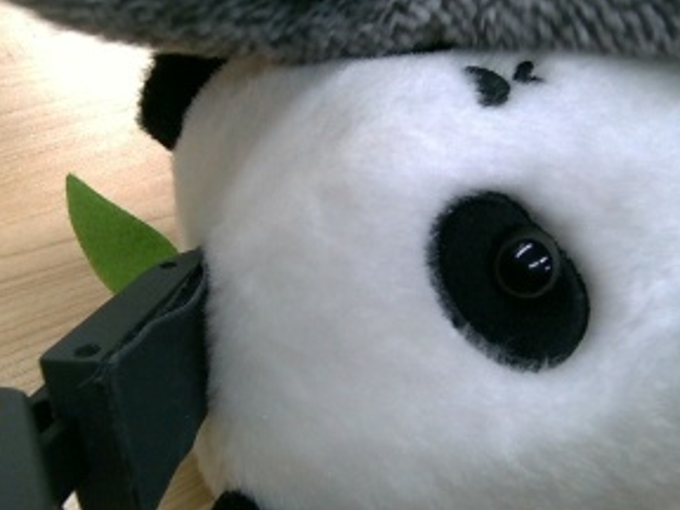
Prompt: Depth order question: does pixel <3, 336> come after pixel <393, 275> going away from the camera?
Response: yep

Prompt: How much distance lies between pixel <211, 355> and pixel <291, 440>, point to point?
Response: Around 0.020 meters, point to point.

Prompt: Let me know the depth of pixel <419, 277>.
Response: Around 0.073 meters.

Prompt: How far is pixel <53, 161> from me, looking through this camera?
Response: 0.179 meters, roughly.

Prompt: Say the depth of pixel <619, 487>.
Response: That's 0.070 meters.

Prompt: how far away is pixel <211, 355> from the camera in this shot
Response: It's 0.088 meters away.

